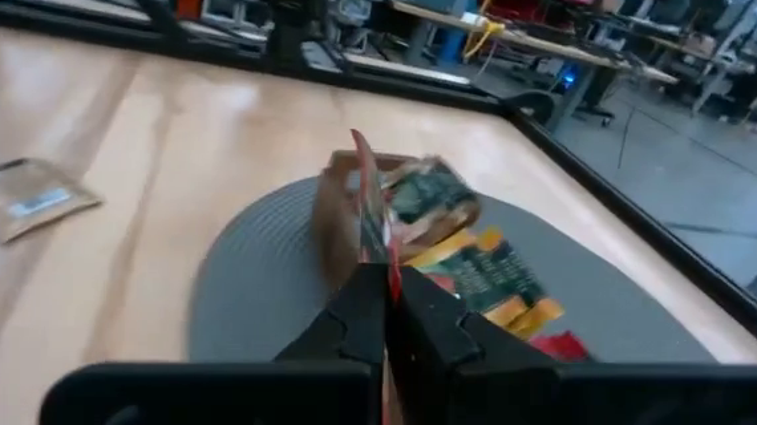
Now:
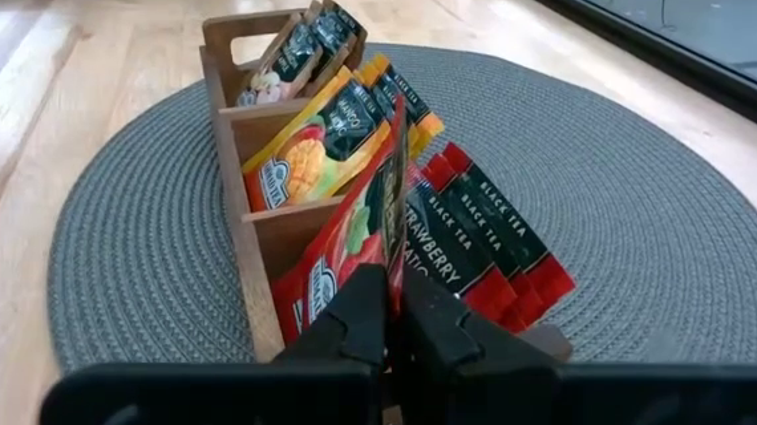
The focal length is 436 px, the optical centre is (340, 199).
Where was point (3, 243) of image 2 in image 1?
[142, 320]
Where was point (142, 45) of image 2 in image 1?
[233, 132]
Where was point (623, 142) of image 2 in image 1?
[643, 318]
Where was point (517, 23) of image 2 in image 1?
[543, 181]
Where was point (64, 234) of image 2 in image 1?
[197, 321]
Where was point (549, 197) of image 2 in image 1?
hidden
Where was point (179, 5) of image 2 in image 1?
[259, 96]
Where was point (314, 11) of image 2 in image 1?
[427, 163]
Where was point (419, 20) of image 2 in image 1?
[465, 160]
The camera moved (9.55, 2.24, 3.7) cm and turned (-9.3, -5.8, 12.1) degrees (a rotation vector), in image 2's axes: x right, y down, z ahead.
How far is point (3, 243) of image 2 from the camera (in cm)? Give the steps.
In image 1: (142, 320)
Lens distortion: small
Without the rotation = (142, 320) rotated by (9.3, 5.8, -12.1) degrees = (219, 275)
Parallax in x = 219 - 3 = 216 px
Pixels from centre = 219 - 340 = -121 px
Depth = (focal length · move right - pixels from centre · move ahead) / parallax = (436 · 9.55 - (-121) · 3.7) / 216 = (4163.8 - (-447.7)) / 216 = 4611.5 / 216 = 21.3 cm
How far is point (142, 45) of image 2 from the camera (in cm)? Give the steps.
In image 1: (233, 132)
Lens distortion: small
Without the rotation = (233, 132) rotated by (9.3, 5.8, -12.1) degrees = (256, 80)
Parallax in x = 256 - 142 = 114 px
Pixels from centre = 256 - 340 = -84 px
Depth = (focal length · move right - pixels from centre · move ahead) / parallax = (436 · 9.55 - (-84) · 3.7) / 114 = (4163.8 - (-310.8)) / 114 = 4474.6 / 114 = 39.3 cm
